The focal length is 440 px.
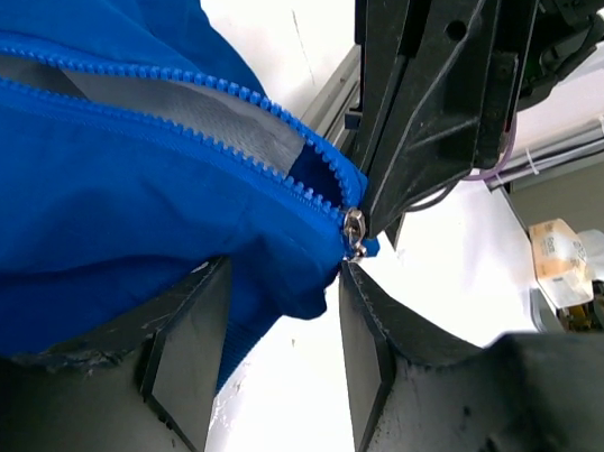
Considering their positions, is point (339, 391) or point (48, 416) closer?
point (48, 416)

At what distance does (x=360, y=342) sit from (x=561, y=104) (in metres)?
0.709

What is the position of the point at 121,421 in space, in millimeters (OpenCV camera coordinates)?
(-26, 28, 64)

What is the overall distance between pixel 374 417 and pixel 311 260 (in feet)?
0.206

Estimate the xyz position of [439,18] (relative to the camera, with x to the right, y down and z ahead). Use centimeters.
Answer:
(4.9, -7.4, 15.6)

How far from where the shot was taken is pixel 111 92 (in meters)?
0.147

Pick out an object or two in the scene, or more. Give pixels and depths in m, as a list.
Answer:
- slider (354, 226): 0.144 m

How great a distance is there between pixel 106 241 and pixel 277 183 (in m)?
0.058

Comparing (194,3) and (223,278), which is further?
(194,3)

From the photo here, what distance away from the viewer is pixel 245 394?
251 mm

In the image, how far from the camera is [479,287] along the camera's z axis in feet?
1.936

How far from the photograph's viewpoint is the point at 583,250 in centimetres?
80.3

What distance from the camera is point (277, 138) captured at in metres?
0.145

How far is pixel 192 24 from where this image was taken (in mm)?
290

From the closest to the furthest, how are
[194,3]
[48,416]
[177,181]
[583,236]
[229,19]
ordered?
1. [48,416]
2. [177,181]
3. [194,3]
4. [229,19]
5. [583,236]

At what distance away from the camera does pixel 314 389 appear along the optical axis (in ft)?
0.973

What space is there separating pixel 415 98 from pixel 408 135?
1.4 cm

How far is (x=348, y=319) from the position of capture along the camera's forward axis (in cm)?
11.8
